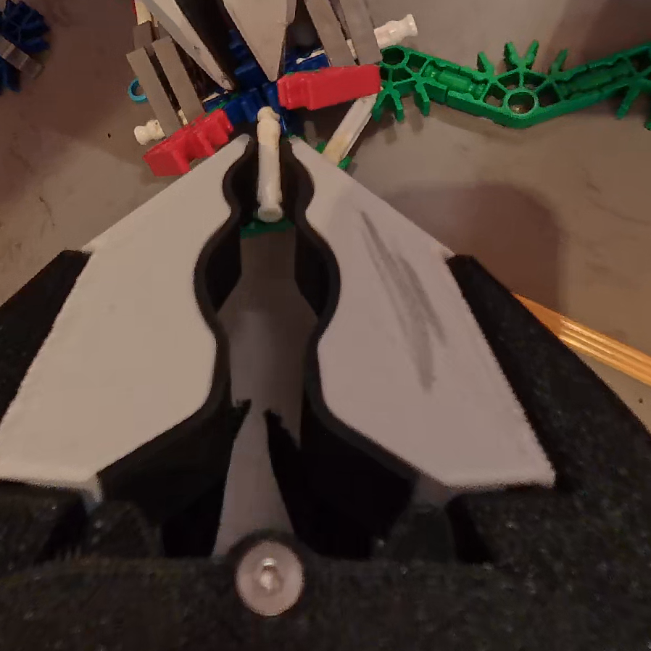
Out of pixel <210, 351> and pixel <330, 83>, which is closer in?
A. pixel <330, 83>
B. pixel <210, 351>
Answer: B
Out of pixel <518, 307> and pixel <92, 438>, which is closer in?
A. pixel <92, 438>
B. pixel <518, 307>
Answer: A
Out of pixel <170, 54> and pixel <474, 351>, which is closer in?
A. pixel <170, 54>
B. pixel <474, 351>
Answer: B
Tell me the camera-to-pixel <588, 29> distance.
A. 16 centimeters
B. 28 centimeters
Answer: A
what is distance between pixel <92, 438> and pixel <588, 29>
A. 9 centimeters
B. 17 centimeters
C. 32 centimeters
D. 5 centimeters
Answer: B
